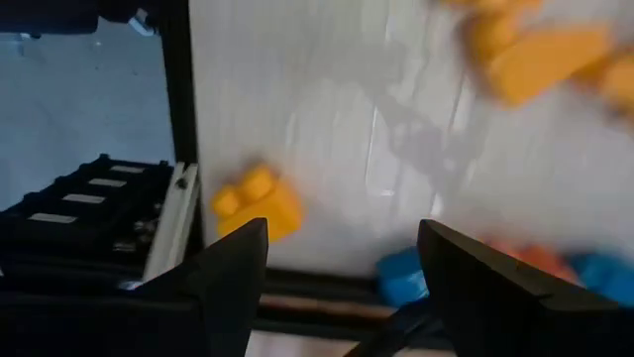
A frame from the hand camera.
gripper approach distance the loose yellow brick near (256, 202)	5.4 inches
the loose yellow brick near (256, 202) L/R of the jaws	Left
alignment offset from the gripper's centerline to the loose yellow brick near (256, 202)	Left by 2.3 inches; down by 2.1 inches
